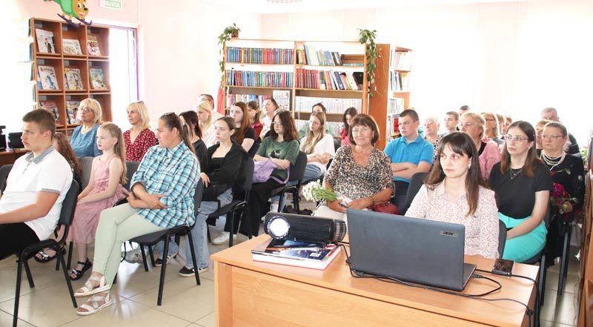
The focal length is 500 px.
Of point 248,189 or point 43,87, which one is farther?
point 43,87

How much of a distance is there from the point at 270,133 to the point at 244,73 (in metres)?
3.33

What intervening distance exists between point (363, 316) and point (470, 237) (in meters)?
0.80

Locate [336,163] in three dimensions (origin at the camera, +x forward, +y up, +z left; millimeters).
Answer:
(3850, 0, -309)

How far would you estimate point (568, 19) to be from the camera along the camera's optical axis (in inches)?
318

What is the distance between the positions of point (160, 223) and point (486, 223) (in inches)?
81.2

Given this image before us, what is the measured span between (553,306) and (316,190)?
1.79m

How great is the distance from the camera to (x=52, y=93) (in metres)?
6.07

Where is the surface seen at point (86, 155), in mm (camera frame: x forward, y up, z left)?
(4922, 80, 2057)

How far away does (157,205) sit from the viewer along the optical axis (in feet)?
11.0

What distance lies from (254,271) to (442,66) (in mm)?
7823

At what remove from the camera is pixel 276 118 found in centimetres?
519

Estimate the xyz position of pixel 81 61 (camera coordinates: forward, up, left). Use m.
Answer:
(6.50, 1.31, 2.77)

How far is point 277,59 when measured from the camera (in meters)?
8.36

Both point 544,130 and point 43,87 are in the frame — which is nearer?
point 544,130

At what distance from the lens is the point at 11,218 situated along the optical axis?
9.73 ft

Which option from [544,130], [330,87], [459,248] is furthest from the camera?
[330,87]

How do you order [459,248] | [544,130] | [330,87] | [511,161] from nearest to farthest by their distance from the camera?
[459,248] < [511,161] < [544,130] < [330,87]

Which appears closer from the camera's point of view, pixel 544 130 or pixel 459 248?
pixel 459 248

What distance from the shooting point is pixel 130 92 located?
7.89 m

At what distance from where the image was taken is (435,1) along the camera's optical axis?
8.70 m

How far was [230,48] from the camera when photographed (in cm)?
857

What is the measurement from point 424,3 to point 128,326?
7.71 meters
